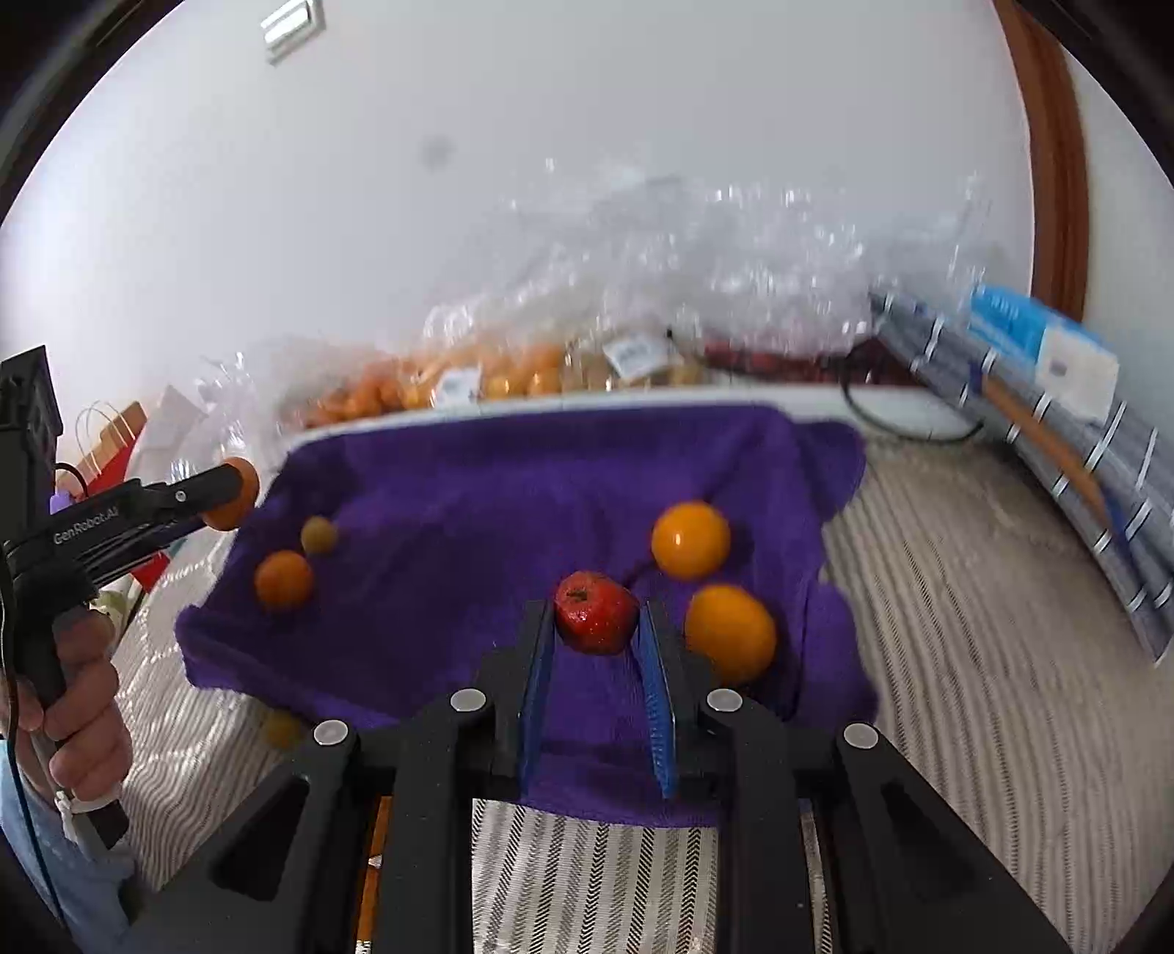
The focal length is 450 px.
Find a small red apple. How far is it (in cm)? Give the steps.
Position in the image: (596, 613)
Endpoints: (554, 605), (634, 622)
Span in the image = sqrt((634 - 554)^2 + (622 - 605)^2) = 82 px
Real span: about 2.1 cm
Distance from the camera = focal length * real span / span in the image = 450 * 2.1 / 82 = 11.5 cm
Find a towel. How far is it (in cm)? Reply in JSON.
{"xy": [476, 485], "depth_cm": 28.6}
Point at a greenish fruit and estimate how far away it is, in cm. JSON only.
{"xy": [318, 534], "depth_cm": 25.0}
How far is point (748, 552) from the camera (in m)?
0.195
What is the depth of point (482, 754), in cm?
6.9
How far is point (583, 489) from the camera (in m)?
0.260
